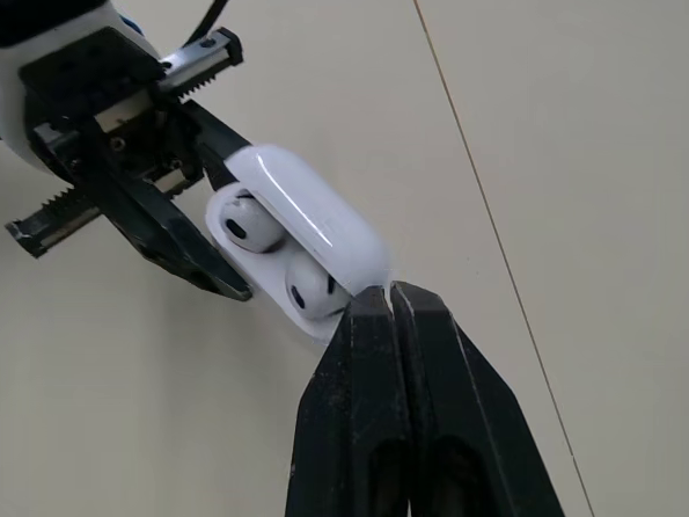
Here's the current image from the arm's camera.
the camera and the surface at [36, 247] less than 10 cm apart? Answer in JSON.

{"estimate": false}

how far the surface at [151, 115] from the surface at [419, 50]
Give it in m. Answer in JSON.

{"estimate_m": 0.310}

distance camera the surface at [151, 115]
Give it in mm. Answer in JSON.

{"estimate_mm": 161}

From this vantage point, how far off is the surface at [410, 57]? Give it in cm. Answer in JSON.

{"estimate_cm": 39.6}

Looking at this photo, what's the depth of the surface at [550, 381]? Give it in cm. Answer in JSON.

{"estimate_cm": 23.8}

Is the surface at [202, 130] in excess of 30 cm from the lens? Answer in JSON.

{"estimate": false}

